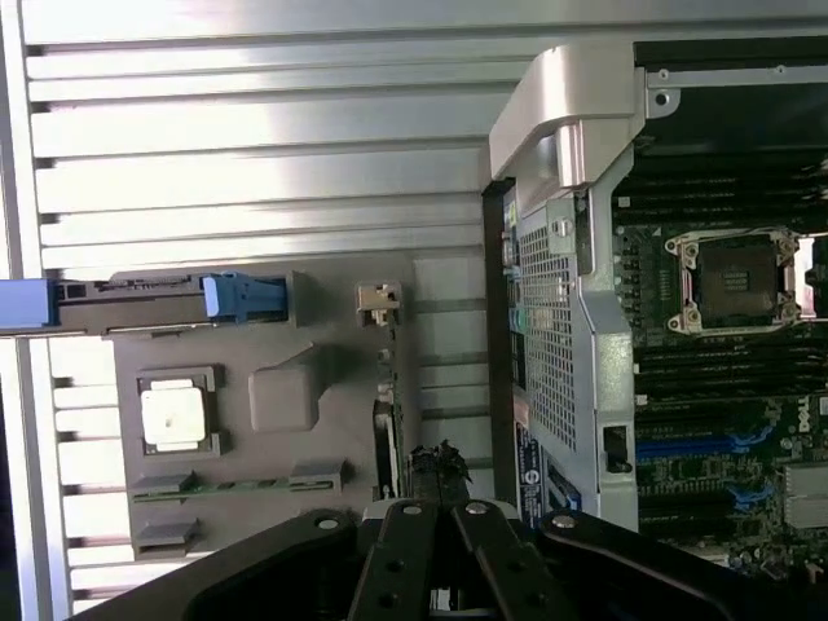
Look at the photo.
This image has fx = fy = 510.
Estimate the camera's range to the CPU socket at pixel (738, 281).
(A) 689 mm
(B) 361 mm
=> B
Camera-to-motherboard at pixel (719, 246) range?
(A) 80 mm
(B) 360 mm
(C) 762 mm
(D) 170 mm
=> B
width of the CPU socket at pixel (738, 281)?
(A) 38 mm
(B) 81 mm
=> B
